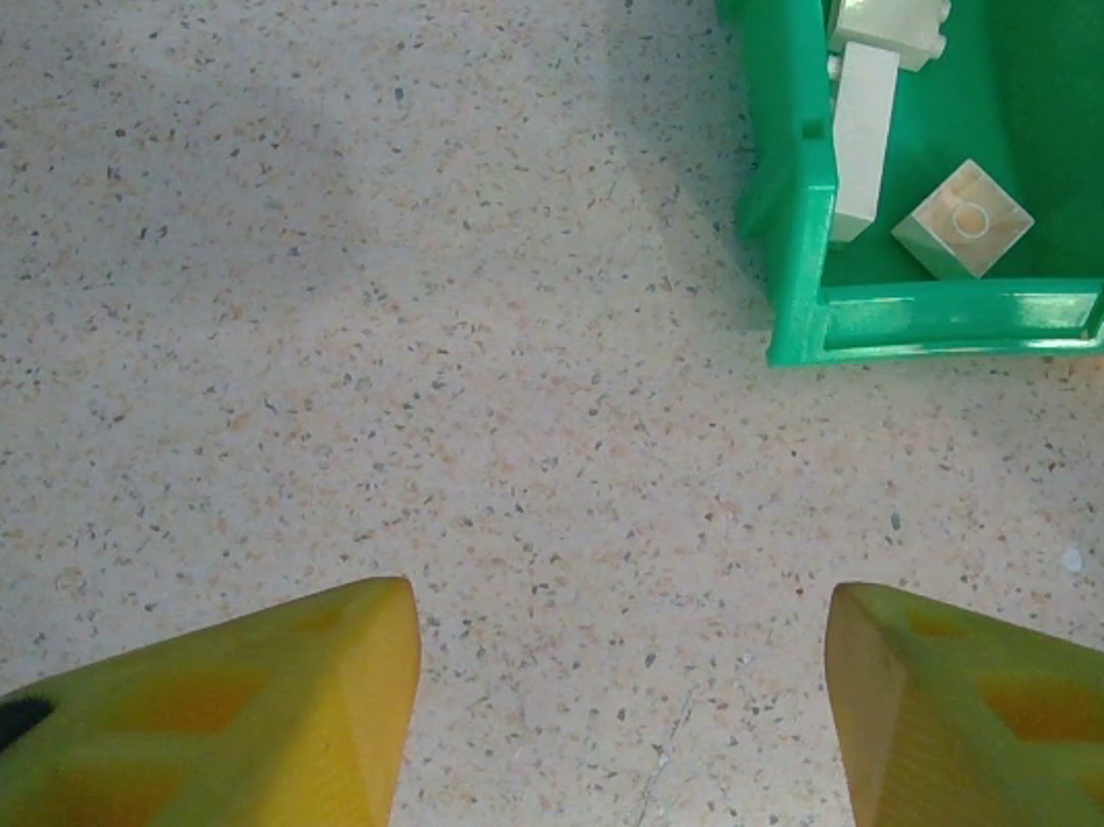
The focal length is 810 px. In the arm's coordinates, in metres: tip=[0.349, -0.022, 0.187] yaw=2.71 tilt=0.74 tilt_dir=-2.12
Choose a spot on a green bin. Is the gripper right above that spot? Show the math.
Green bin: at (1061, 83)
Going straight down, the gripper lands at: (567, 574)
Gap right in the image ≈ 0.169 m
Gap up in the image ≈ 0.165 m
Image right, in the arm's axes = (cos(yaw), sin(yaw)) = (cos(2.71), sin(2.71)) = (-0.908, 0.418)
Image up, in the arm's axes = (-sin(yaw), cos(yaw)) = (-0.418, -0.908)
Move = gap right × image right + gap up × image up = 0.169 × (-0.908, 0.418) + 0.165 × (-0.418, -0.908) = (-0.222, -0.079) m
Goal = tip + move = (0.349, -0.022) + (-0.222, -0.079) = (0.127, -0.101) m
Length of the move = √((-0.222)² + (-0.079)²) = 0.236 m
Lined up (within 0.02 m)? 0.236 ≥ 0.02, so no
